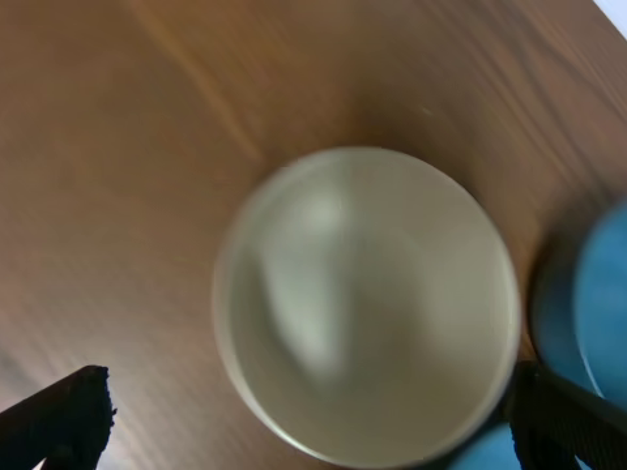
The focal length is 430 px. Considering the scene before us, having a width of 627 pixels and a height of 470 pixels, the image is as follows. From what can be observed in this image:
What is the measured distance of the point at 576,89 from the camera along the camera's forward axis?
37.4 centimetres

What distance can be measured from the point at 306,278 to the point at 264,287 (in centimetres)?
2.9

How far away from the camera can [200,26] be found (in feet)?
0.979

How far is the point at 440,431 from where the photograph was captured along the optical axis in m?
0.230

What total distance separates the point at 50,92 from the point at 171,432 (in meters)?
0.227

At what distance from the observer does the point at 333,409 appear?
272mm

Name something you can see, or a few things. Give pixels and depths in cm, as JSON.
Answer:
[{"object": "beige bowl", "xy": [370, 300], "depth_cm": 29.3}]

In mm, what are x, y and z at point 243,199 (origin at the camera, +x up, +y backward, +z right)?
(24, -284, -47)

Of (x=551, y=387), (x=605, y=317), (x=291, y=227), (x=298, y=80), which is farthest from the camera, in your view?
(x=605, y=317)

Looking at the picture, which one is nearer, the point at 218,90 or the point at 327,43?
the point at 218,90

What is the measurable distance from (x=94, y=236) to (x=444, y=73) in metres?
0.287

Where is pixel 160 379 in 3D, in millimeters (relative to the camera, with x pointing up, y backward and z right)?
(-87, -252, -93)

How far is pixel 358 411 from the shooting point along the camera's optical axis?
27.0cm

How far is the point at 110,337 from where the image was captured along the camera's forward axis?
249mm

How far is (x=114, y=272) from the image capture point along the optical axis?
0.839ft

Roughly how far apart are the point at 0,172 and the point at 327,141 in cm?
21.0

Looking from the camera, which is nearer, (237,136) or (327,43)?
(237,136)

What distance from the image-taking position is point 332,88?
0.315 meters
